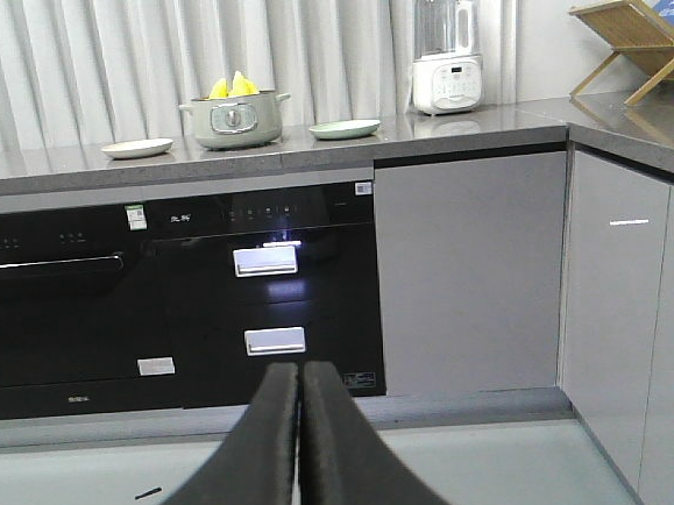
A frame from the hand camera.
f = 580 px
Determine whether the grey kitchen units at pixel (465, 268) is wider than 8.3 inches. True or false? True
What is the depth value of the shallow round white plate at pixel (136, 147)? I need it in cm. 161.8 centimetres
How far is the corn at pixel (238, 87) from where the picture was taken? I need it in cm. 158.2 centimetres
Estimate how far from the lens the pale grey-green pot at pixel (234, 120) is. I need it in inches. 58.1 inches
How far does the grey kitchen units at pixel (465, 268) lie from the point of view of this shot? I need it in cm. 149.5 centimetres
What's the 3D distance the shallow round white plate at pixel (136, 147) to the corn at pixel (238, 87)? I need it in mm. 328 millimetres
